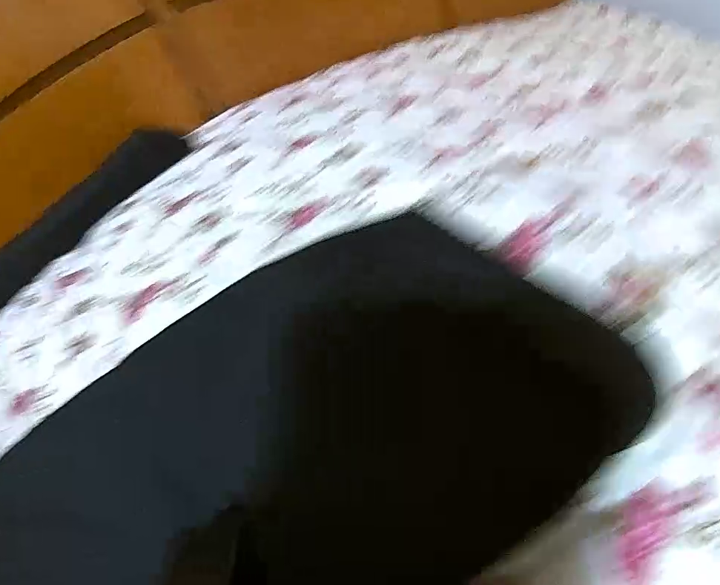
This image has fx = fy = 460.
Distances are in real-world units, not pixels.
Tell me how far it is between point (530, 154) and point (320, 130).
The direct distance between point (530, 154) and point (320, 130) works out to 177 mm.

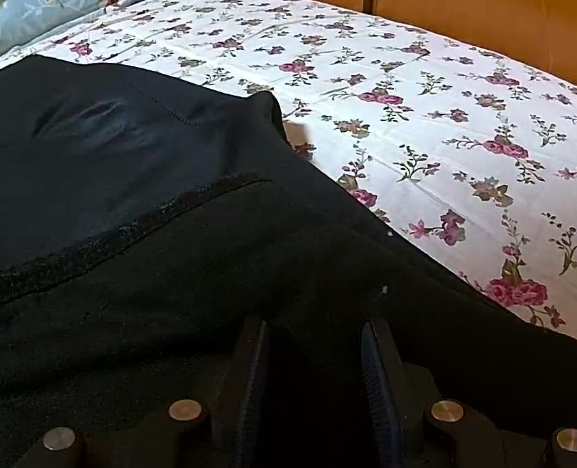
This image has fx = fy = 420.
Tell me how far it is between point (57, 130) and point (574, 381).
The direct distance between point (57, 130) and point (574, 381) works out to 293 mm.

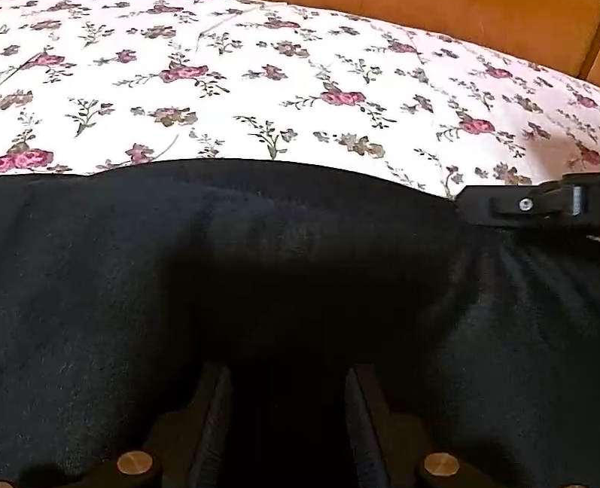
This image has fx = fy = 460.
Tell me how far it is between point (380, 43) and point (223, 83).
The direct distance between point (380, 43) and point (223, 83) works out to 163 mm.

